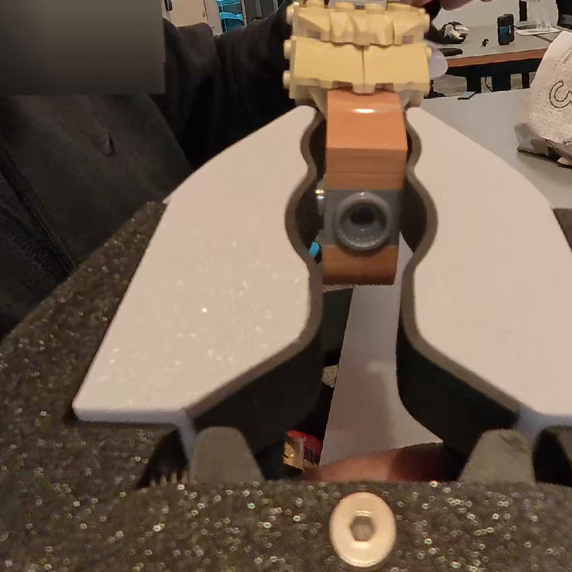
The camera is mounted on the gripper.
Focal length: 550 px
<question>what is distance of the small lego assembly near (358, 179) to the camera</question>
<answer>10.7 centimetres</answer>
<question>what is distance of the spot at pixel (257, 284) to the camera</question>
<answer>8.3 centimetres</answer>
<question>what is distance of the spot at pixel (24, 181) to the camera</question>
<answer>20.3 centimetres</answer>
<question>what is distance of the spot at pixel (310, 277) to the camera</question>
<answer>8.3 centimetres</answer>
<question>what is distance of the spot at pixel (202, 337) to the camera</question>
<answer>7.7 centimetres</answer>
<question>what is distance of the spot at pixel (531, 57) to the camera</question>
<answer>171.9 centimetres</answer>
